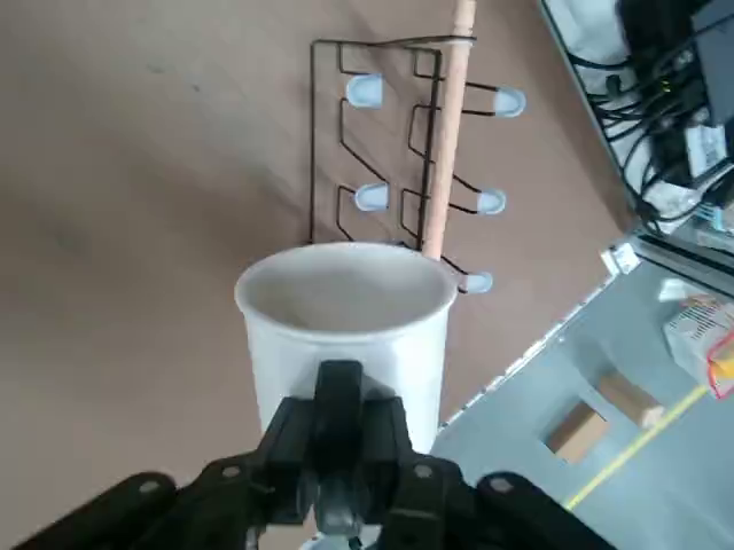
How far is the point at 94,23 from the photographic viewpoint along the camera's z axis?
0.36 m

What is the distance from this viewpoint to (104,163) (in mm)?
406

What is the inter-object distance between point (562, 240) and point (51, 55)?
59.5cm

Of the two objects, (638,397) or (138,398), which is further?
(638,397)

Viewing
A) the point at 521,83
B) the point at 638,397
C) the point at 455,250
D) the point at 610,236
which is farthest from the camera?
the point at 638,397

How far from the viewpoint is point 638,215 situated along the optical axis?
0.63m

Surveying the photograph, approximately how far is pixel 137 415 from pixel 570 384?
1944 mm

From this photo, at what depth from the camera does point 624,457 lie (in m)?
2.39

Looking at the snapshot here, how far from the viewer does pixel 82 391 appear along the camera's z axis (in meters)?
0.49

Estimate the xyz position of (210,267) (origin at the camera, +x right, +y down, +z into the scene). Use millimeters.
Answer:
(-172, -13, 475)

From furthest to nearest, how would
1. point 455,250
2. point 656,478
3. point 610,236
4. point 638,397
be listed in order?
point 656,478, point 638,397, point 610,236, point 455,250

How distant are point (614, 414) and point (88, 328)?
238.5 cm

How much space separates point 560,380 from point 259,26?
1981mm

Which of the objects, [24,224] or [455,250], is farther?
[455,250]

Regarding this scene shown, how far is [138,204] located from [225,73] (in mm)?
150

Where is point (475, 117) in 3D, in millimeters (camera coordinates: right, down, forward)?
(118, -183, 497)

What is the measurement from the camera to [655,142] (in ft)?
1.86

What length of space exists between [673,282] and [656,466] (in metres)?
1.26

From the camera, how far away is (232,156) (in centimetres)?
43.7

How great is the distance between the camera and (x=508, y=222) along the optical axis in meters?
0.57

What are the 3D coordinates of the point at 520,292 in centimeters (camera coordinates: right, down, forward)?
(21.0, 1.8, 62.2)

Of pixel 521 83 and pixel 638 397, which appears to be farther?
pixel 638 397

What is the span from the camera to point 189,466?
573 millimetres
